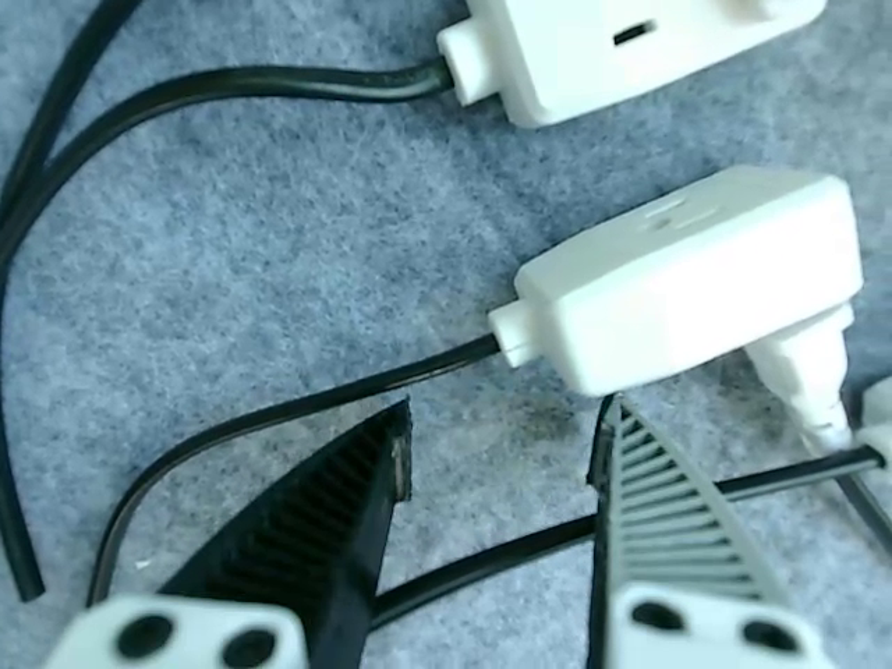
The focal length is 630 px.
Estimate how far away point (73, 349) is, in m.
0.119
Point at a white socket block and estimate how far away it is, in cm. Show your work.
Position in the image: (697, 298)
Opposite edges: (504, 355), (852, 207)
Size in pixels = sqrt((852 - 504)^2 + (355 - 207)^2) = 378 px
Physical size ≈ 5.6 cm
Distance = focal length * physical size / size in pixels = 630 * 5.6 / 378 = 9.3 cm
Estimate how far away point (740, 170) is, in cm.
11.0
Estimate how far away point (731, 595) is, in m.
0.079
